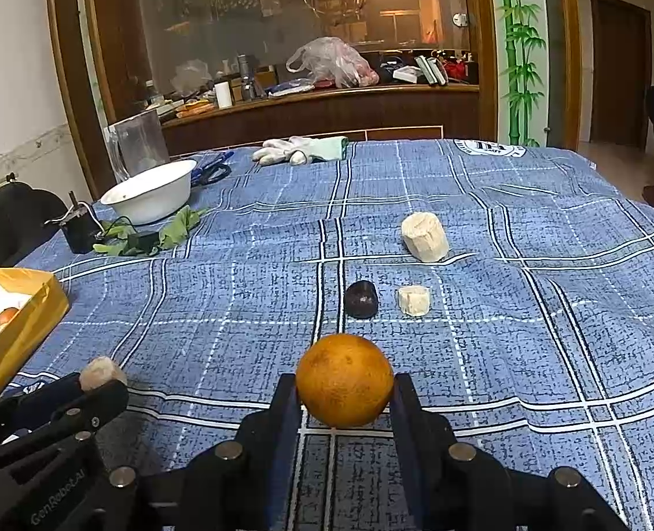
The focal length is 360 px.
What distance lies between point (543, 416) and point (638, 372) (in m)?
0.070

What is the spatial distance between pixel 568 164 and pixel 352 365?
52.3cm

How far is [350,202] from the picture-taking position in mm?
396

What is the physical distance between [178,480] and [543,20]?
3.917ft

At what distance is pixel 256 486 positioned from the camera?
67 mm

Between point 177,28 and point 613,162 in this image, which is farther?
point 613,162

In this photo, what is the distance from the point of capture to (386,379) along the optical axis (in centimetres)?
10.7

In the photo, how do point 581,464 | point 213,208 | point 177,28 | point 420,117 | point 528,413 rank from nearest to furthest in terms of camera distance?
point 581,464
point 528,413
point 213,208
point 420,117
point 177,28

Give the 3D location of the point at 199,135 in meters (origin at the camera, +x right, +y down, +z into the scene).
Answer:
(-0.378, -0.389, 0.962)

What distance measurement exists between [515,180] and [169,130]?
3.194ft

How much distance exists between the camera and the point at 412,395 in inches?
3.95

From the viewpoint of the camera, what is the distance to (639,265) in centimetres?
21.5

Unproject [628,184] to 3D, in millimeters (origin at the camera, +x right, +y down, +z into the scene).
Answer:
(2530, -760, 2160)

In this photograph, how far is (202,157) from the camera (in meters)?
0.691

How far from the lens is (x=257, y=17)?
36.26 inches

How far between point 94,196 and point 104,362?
144.3cm

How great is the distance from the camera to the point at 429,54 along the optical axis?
0.857 meters

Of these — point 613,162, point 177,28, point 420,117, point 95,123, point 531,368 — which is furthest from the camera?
point 613,162

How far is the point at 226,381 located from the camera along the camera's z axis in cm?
20.1

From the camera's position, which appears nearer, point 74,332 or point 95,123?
point 74,332

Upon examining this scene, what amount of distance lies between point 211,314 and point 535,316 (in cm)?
23.0

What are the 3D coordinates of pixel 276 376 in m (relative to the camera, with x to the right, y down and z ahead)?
(-0.030, 0.064, 0.200)

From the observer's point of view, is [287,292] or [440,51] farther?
[440,51]
